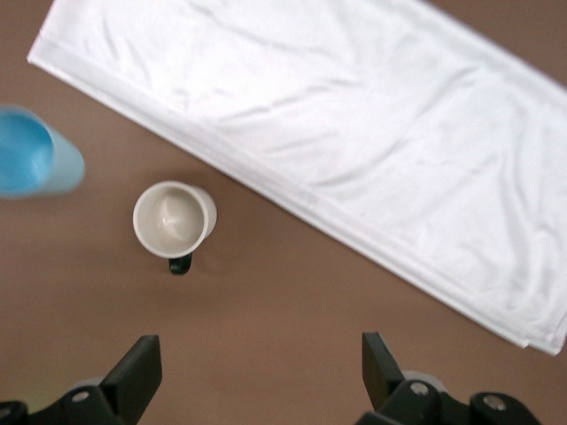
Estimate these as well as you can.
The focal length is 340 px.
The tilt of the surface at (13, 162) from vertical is 27°.
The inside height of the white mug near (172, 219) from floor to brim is 7.6 cm.
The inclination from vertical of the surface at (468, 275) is 89°.
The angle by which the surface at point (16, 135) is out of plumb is 20°.
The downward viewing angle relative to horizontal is 87°.
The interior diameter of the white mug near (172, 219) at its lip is 8.9 cm.
